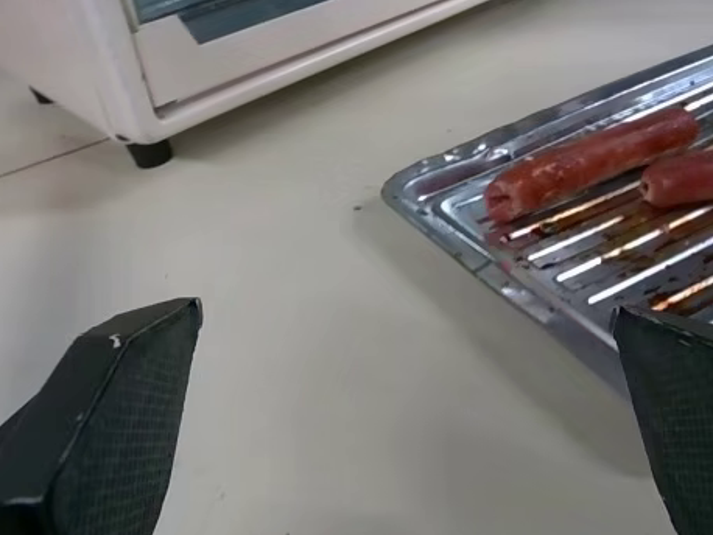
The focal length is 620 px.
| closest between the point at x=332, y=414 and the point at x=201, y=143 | the point at x=332, y=414 |
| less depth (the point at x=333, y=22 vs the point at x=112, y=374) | the point at x=112, y=374 |
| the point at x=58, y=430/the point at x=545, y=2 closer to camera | the point at x=58, y=430 |
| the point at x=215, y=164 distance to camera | 29 cm |
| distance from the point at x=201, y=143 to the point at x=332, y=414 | 19 cm |
